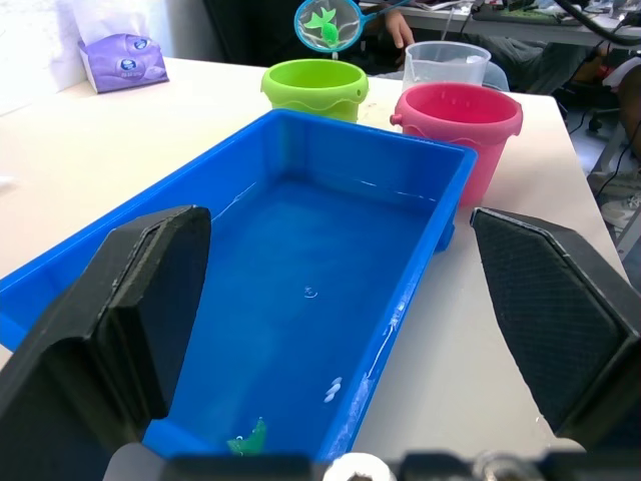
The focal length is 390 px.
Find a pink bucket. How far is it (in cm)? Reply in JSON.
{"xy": [464, 114], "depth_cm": 40.4}
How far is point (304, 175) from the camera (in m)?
0.40
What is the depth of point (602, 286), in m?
0.06
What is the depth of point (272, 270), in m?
0.30
